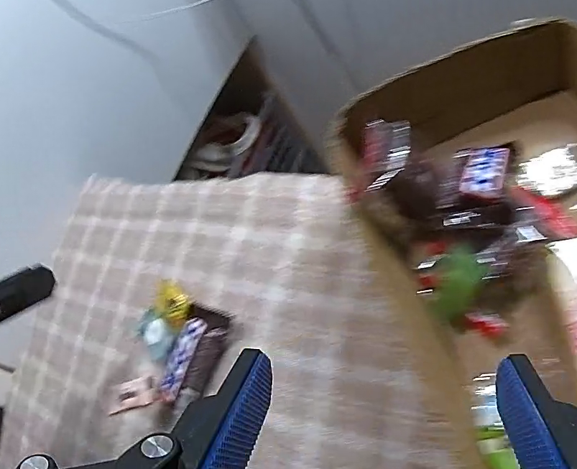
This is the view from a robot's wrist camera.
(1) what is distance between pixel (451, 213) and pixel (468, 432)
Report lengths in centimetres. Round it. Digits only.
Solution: 11
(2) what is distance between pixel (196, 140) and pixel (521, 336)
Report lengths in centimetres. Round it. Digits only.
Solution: 73
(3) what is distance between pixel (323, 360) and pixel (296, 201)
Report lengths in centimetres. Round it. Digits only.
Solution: 12
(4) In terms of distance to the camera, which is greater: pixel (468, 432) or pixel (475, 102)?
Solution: pixel (475, 102)
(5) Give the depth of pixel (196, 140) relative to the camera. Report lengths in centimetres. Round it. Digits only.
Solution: 82
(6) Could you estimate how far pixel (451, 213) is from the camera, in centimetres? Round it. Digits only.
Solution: 21
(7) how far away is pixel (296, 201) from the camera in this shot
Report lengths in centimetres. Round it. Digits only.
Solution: 31
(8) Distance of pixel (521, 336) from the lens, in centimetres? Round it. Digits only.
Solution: 20
